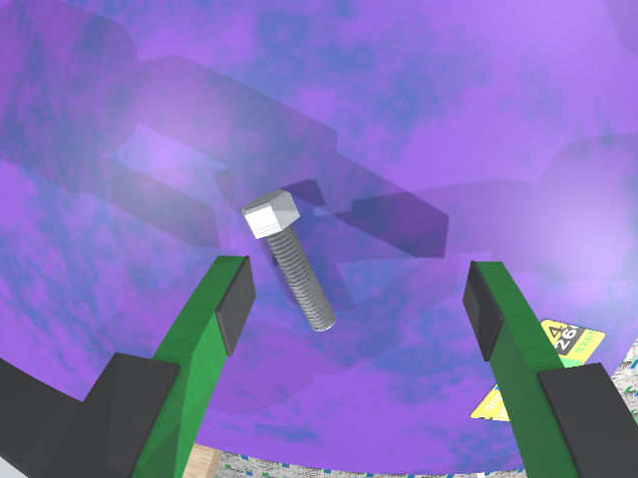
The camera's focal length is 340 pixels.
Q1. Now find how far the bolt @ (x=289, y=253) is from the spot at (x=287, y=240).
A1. Around 0.005 metres, point to point.

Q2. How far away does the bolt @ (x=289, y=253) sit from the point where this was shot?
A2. 0.132 metres or so.

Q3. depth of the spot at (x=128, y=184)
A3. Depth: 0.146 metres.

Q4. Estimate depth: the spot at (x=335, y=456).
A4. About 0.221 metres.

